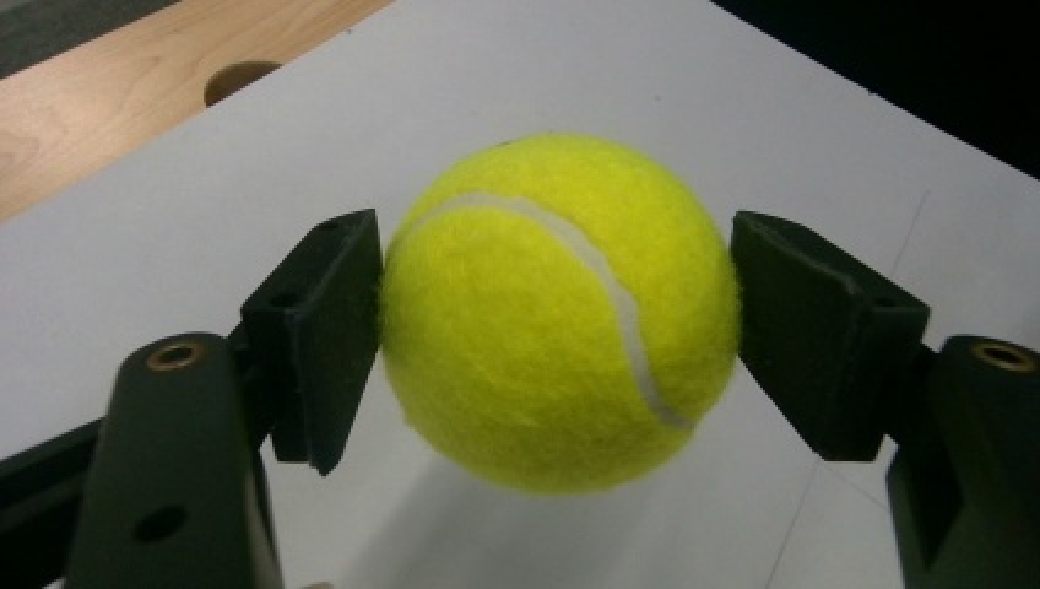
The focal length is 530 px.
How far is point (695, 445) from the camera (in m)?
0.201
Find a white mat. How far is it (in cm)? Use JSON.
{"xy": [491, 74], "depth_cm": 28.6}
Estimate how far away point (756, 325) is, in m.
0.097
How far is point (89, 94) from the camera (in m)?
0.265
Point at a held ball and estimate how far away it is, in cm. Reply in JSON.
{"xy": [558, 310], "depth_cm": 7.2}
